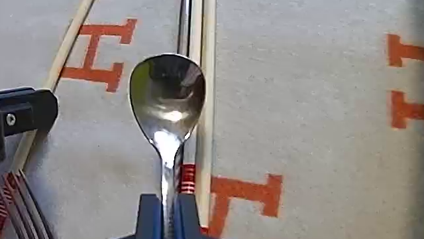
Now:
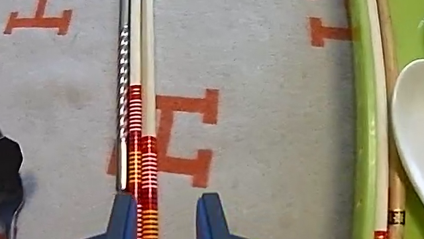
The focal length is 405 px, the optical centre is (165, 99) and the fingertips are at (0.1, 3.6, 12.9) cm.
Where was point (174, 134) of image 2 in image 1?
[229, 225]
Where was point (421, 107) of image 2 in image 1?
out of view
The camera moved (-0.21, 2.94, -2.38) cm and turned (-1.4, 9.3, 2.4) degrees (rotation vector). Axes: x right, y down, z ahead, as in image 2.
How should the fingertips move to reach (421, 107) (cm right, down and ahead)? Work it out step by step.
Match in image 1: out of view, so can't triangulate
Depth by eye ≈ 14.0 cm
Right of the camera ≈ 10.4 cm
Down from the camera ≈ 0.3 cm
From the fingertips = (right, down, depth) - fingertips = (10.4, 0.3, 14.0) - (0.1, 3.6, 12.9) = (10.3, -3.3, 1.1) cm
Between the fingers? no
